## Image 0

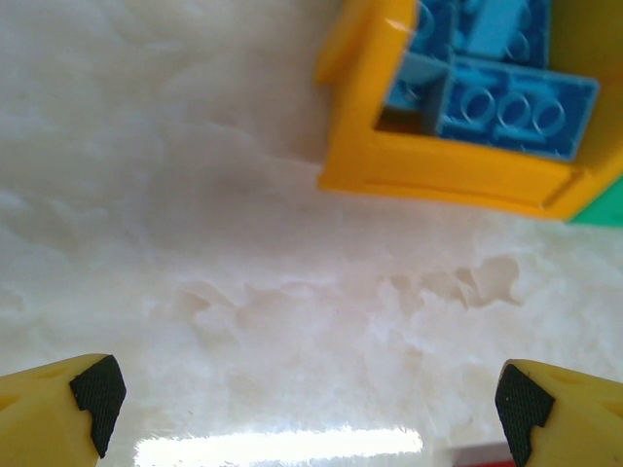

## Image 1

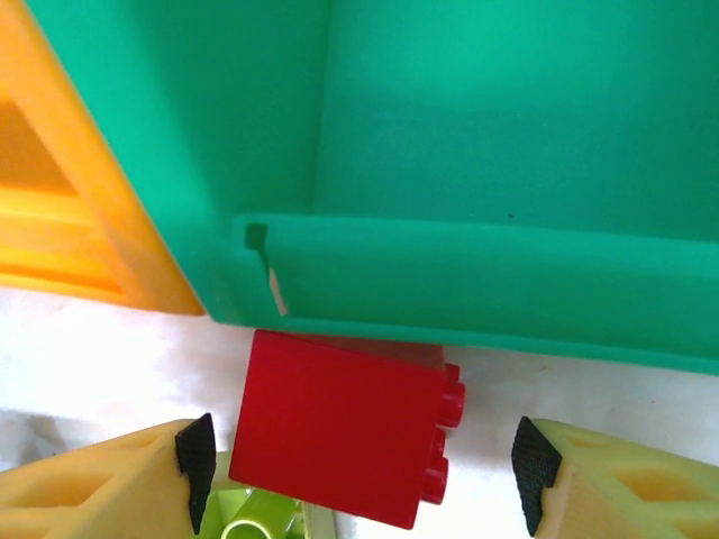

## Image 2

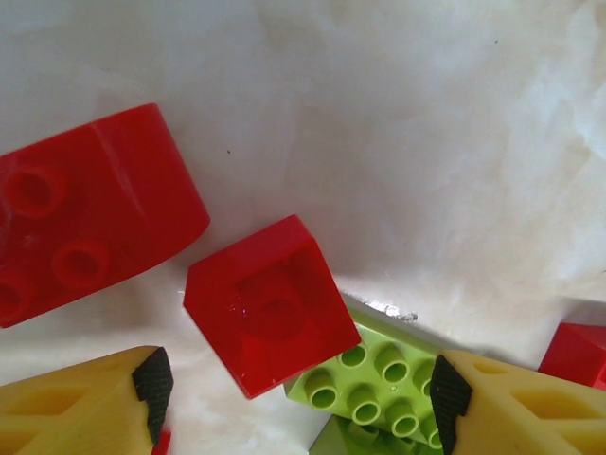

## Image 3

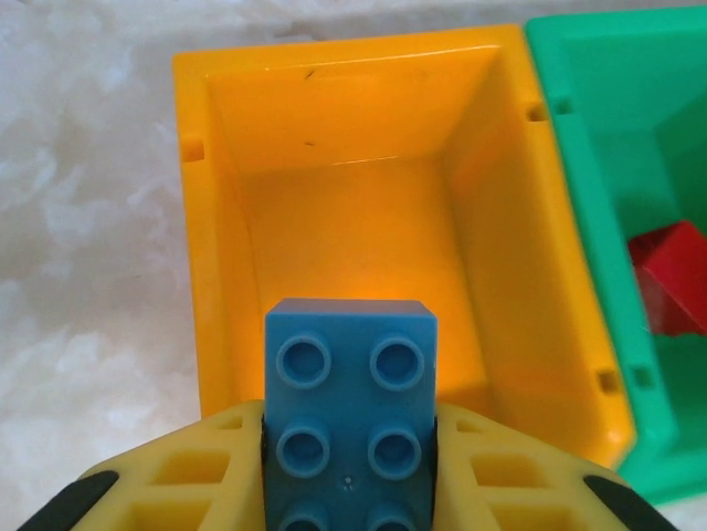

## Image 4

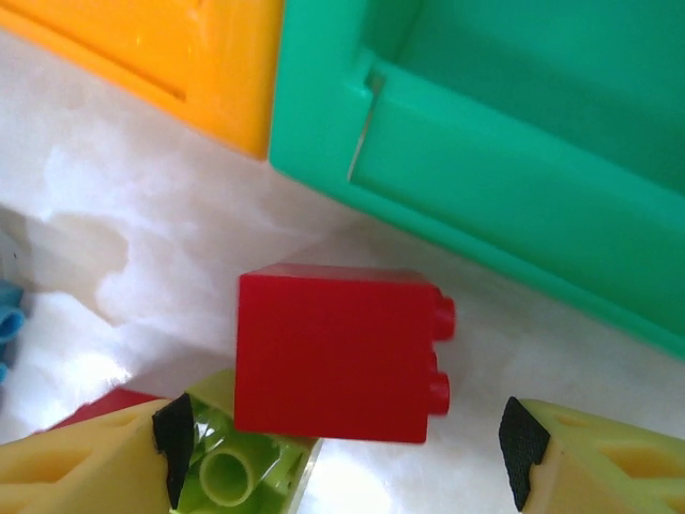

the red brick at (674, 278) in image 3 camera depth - 18.1 centimeters
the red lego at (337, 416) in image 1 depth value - 8.6 centimeters
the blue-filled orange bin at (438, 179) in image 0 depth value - 14.9 centimeters
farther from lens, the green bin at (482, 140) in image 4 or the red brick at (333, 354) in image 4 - the red brick
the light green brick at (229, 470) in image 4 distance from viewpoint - 9.9 centimeters
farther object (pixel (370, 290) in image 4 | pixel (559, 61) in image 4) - pixel (559, 61) in image 4
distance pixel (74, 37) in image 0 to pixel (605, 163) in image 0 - 21.7 centimeters
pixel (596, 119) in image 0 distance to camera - 15.6 centimeters
